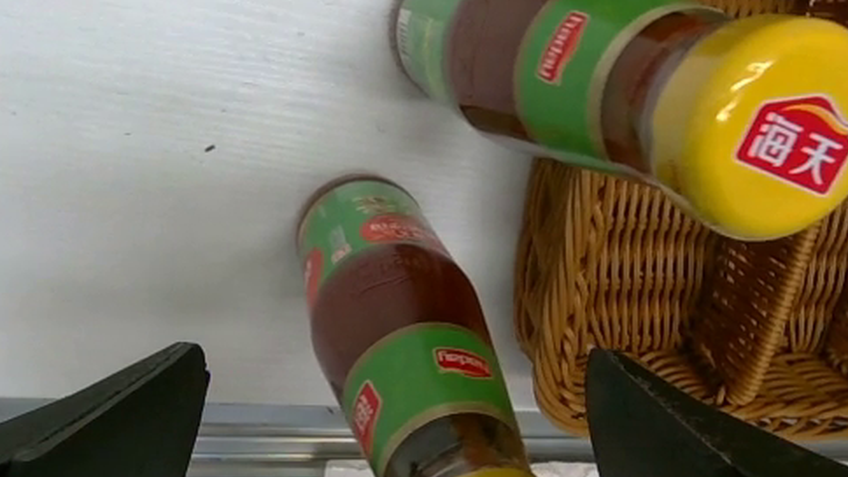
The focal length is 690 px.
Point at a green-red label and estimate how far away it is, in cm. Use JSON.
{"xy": [431, 370], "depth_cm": 15.7}
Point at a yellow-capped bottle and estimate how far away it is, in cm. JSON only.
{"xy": [396, 318], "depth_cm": 17.6}
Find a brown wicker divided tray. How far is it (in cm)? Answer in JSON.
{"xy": [843, 327], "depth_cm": 35.1}
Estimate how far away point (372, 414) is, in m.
0.159
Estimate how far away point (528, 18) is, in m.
0.148
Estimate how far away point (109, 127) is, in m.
0.254
